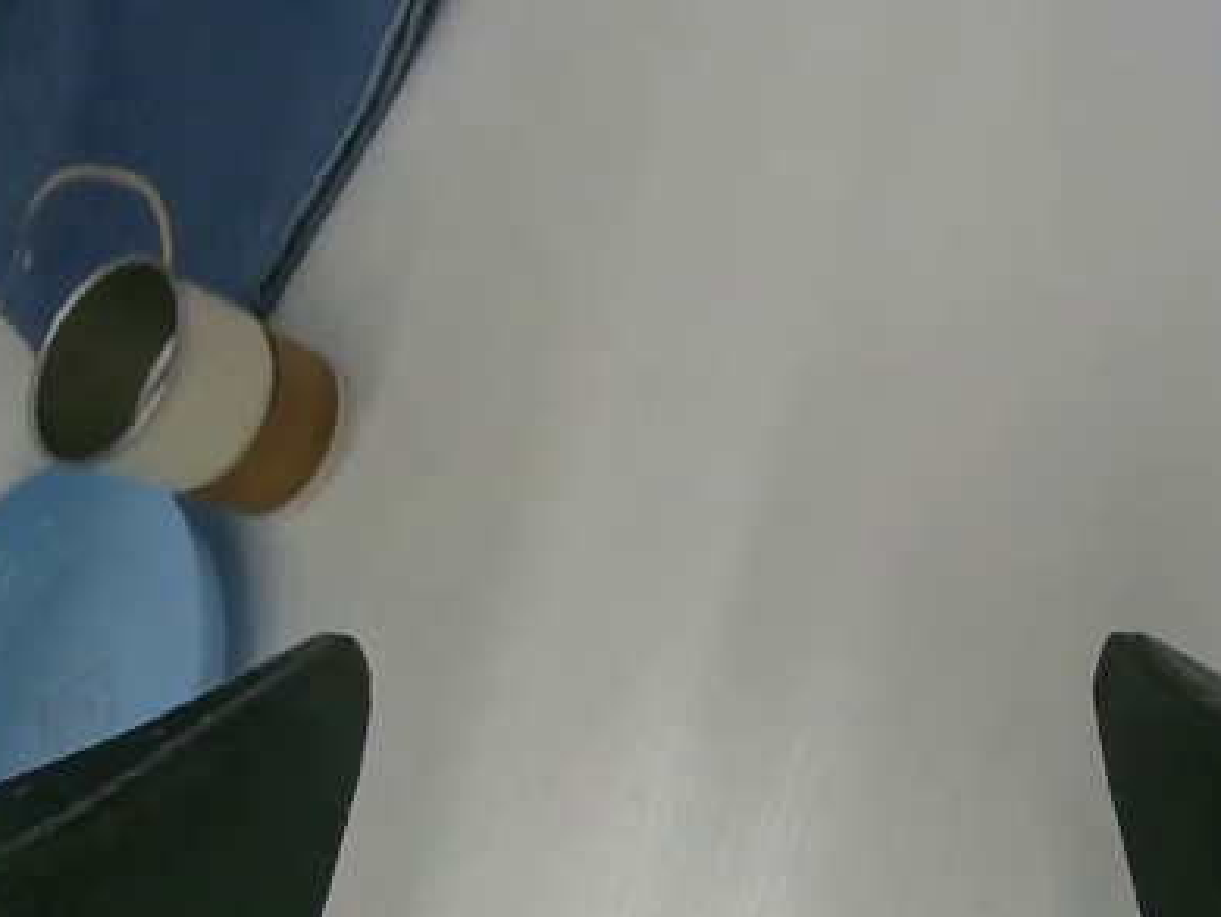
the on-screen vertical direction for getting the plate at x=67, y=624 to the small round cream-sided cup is up
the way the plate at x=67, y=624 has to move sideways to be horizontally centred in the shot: right.
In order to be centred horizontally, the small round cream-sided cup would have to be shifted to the right.
